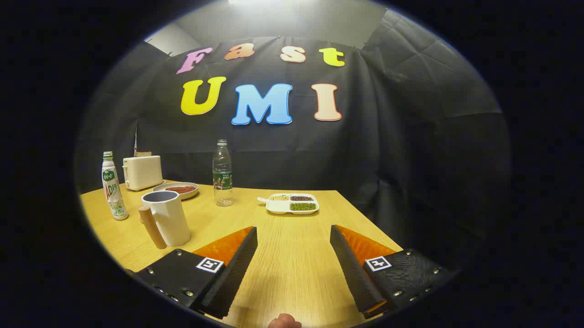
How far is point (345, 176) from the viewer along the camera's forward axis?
87.7 cm

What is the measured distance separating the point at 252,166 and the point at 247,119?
0.31 m

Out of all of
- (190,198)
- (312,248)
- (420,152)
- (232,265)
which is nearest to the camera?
(232,265)

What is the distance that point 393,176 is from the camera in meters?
0.74

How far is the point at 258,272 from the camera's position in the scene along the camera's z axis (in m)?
0.16

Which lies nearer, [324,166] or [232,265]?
[232,265]

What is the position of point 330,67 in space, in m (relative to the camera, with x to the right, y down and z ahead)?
(0.238, -0.830, 0.800)

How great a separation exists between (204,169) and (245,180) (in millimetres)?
260

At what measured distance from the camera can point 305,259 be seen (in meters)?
0.20

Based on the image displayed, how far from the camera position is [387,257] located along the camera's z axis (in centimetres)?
6.7

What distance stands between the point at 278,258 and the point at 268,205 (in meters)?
0.21

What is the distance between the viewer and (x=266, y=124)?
2.572ft

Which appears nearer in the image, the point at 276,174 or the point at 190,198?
the point at 190,198

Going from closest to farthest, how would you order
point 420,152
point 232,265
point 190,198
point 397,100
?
1. point 232,265
2. point 190,198
3. point 420,152
4. point 397,100

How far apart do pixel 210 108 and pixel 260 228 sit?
825 mm

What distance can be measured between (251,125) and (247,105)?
5.65 inches

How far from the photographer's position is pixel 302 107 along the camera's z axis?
80.3 centimetres

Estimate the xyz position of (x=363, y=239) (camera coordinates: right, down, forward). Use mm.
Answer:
(58, 70, 107)

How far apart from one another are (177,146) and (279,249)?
0.91m

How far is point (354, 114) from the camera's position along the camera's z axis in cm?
83.3

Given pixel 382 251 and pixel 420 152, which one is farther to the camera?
pixel 420 152

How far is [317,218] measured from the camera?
1.170 ft

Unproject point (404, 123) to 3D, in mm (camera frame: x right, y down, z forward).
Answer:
(606, -301, 641)
